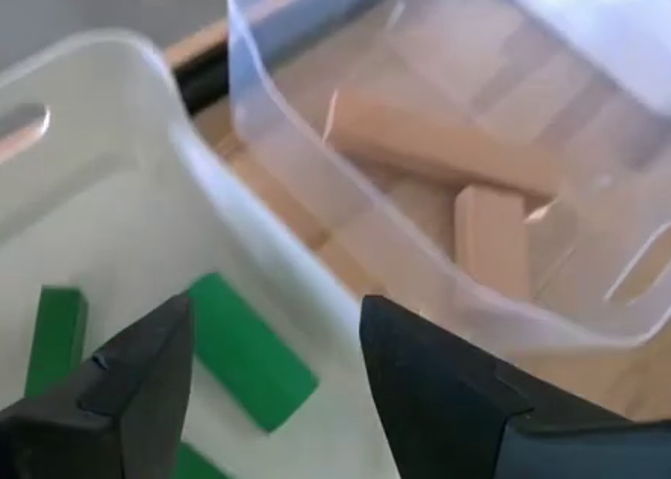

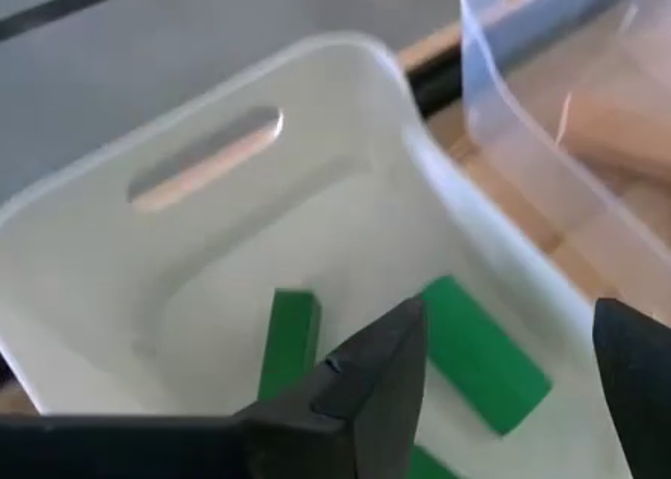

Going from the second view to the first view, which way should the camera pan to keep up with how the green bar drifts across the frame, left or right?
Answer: left
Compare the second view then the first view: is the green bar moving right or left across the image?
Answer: left
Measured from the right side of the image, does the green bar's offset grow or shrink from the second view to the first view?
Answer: grow
